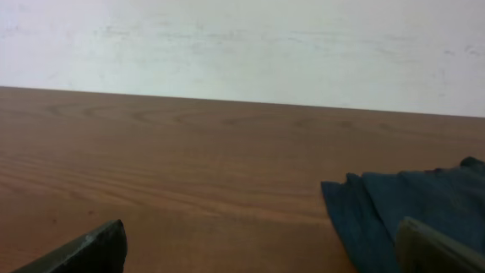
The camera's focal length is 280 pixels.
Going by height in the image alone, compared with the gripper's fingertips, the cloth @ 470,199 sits higher.
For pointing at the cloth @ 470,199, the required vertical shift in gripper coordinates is down.
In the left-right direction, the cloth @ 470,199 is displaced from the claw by 25.6 centimetres right.
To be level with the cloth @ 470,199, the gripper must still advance 20.1 centimetres.
